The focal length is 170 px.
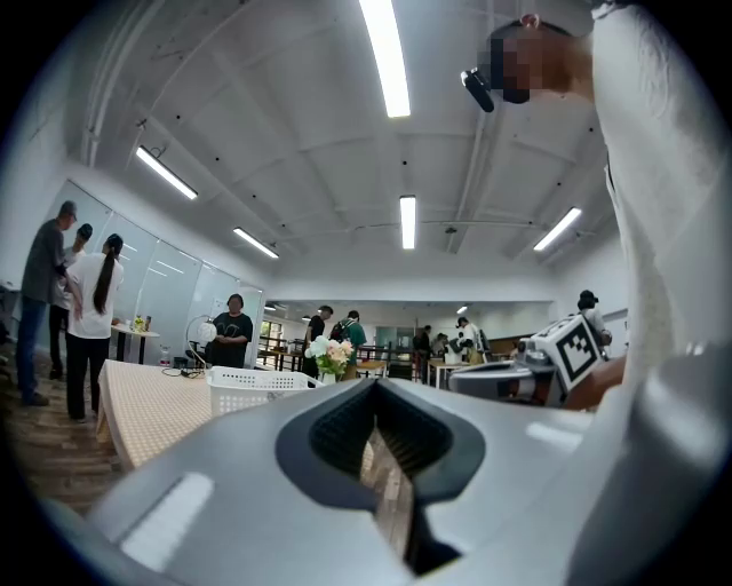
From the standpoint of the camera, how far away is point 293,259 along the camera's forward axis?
4902 millimetres

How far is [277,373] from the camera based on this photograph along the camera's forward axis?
622mm

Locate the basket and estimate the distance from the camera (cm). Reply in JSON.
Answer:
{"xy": [259, 390], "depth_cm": 36.9}

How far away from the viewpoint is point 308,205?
331.4cm

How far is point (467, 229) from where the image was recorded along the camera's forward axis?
9.964ft

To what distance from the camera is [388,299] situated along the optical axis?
159.96 inches

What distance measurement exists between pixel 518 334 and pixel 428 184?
16.968 ft

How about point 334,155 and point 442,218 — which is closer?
point 334,155

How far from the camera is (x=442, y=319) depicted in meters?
4.738

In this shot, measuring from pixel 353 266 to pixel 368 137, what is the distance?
2.926 metres

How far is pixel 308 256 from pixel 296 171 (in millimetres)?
2607

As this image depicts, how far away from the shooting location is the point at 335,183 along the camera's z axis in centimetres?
279.4

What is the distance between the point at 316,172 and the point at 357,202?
0.987m

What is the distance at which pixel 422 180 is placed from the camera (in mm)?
2501

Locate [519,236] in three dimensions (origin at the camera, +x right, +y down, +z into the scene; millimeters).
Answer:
(3519, -1300, 3145)

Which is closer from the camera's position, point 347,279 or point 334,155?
point 334,155

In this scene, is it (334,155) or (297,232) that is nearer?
(334,155)

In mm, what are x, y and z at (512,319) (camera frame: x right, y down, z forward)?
(4542, 872, 4458)
